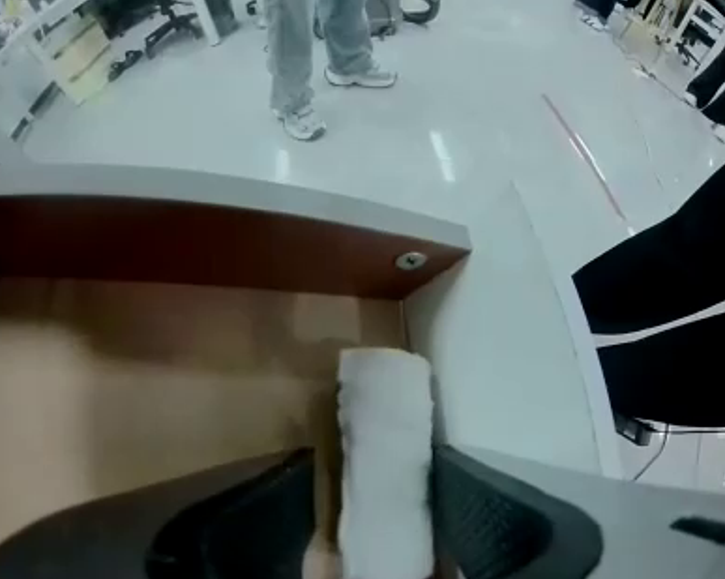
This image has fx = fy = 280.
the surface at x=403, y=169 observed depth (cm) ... 86
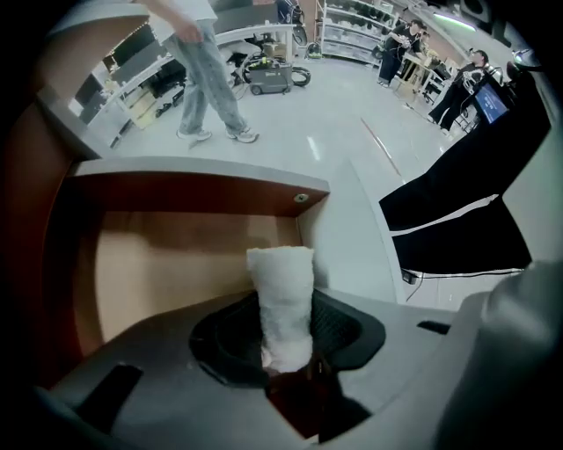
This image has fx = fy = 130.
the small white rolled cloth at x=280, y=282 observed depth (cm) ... 8
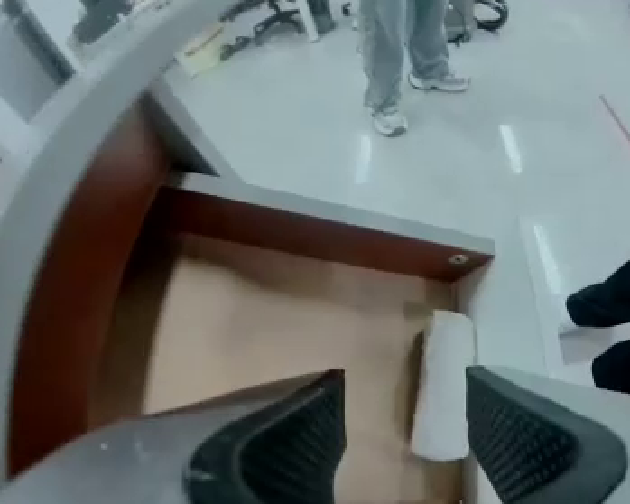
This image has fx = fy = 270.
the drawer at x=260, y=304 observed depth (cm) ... 18
